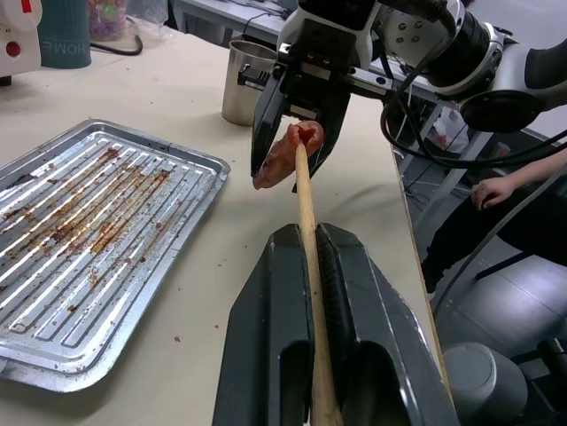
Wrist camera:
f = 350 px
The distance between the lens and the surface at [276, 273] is 69 millimetres.
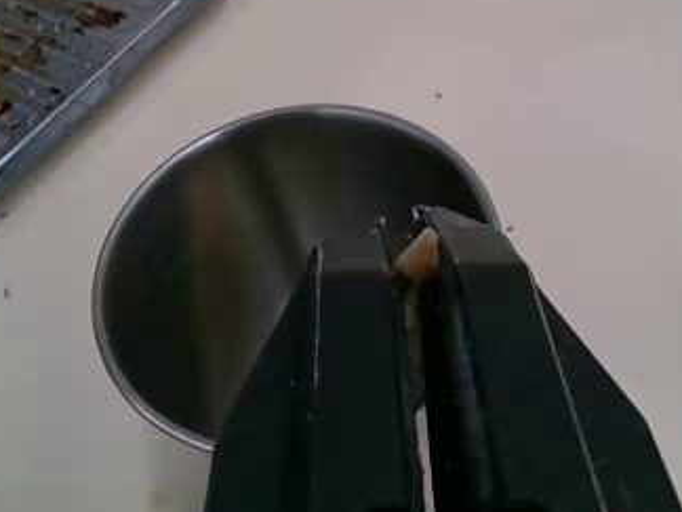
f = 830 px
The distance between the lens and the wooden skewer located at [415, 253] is 88 millimetres.
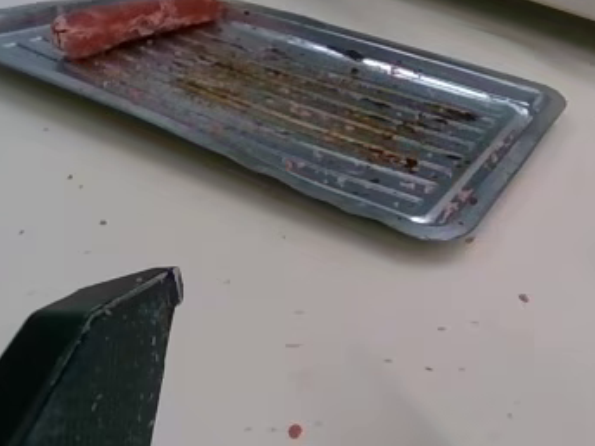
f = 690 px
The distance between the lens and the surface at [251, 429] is 141 millimetres.
